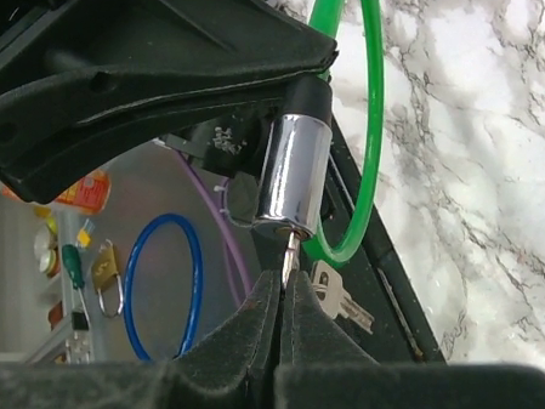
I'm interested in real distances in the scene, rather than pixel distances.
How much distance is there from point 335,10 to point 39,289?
2551mm

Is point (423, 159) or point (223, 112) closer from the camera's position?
point (223, 112)

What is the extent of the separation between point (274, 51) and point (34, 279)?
259.1cm

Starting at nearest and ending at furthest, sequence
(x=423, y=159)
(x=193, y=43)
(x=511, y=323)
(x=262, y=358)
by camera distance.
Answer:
(x=262, y=358) → (x=193, y=43) → (x=511, y=323) → (x=423, y=159)

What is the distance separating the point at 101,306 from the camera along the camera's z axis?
29.71 inches

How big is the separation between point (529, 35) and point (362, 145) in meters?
0.175

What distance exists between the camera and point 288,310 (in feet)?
0.347

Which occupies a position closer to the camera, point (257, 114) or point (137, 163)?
point (257, 114)

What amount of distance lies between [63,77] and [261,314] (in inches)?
3.97

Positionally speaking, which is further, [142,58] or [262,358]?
[142,58]

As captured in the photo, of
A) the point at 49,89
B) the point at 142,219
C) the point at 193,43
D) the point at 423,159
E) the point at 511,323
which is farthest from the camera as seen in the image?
the point at 142,219

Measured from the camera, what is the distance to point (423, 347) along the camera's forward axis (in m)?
0.391

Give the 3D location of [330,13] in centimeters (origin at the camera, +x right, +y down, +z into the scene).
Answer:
(2.3, -7.4, 18.7)

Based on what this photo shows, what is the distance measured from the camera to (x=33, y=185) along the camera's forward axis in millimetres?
174

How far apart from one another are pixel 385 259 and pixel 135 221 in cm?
43.9

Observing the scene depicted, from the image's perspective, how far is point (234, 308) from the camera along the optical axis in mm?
551

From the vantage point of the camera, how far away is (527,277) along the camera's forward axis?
1.120 ft

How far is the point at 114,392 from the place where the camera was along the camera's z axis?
0.033 meters

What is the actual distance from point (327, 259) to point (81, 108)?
130 mm

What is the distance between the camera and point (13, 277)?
236.6 centimetres

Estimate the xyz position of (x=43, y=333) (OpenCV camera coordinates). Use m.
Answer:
(-1.044, 0.588, 2.222)

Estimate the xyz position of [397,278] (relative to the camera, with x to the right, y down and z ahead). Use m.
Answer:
(0.113, 0.067, 0.424)

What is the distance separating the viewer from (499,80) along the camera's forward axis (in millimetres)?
390
